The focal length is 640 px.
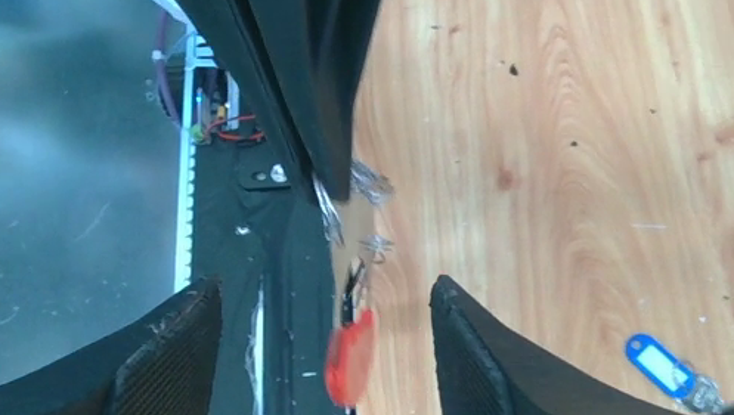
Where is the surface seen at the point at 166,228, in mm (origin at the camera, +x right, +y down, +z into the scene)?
(-155, 16, 486)

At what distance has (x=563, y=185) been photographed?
0.466 metres

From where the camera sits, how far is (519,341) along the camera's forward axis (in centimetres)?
10.1

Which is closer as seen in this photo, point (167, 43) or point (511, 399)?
point (511, 399)

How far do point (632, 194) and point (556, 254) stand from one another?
0.071m

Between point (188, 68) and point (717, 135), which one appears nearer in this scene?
point (717, 135)

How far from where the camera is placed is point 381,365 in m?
0.444

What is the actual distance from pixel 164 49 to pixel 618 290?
40.3 centimetres

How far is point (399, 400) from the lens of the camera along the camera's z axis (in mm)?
436

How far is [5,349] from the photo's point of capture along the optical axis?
1.551 feet

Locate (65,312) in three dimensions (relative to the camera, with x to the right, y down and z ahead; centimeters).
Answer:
(-22.9, 8.0, 47.5)

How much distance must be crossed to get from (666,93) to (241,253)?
33.8cm

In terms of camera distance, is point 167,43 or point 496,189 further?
point 167,43

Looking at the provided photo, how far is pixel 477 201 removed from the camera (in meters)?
0.469

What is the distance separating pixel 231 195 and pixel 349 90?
0.317 meters

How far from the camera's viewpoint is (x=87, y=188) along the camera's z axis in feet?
1.649

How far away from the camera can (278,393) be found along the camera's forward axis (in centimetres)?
44.4

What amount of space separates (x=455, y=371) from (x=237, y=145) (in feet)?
1.333

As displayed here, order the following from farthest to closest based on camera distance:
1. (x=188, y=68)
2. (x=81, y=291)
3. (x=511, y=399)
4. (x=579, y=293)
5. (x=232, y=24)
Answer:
(x=188, y=68) → (x=81, y=291) → (x=579, y=293) → (x=232, y=24) → (x=511, y=399)

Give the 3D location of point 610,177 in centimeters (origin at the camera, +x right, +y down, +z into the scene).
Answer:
(17.6, -2.1, 46.3)

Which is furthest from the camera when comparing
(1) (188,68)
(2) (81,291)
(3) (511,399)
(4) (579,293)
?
(1) (188,68)

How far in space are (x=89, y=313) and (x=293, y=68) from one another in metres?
0.388

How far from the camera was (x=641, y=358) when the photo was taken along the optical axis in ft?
1.393
